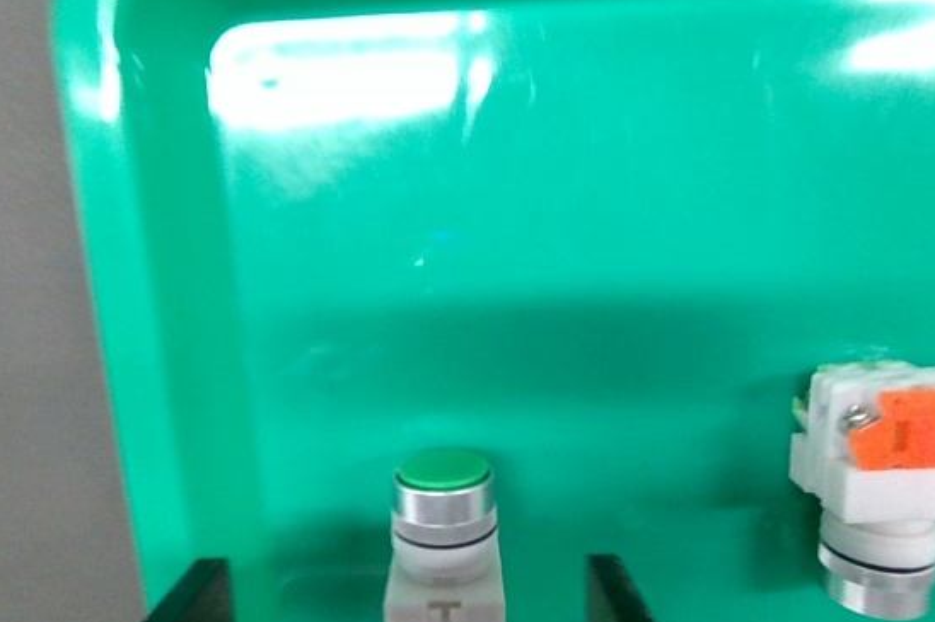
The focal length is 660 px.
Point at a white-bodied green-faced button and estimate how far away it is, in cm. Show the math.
Position in the image: (444, 595)
Edges: (386, 587), (504, 584)
Span in the image = √((504 − 386)² + (587 − 584)²) = 118 px
Actual span ≈ 3.0 cm
Distance = focal length × actual span ÷ span in the image = 660 × 3.0 ÷ 118 = 16.8 cm
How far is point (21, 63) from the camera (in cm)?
16.9
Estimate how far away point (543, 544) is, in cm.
19.6
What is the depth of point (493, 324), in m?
0.182
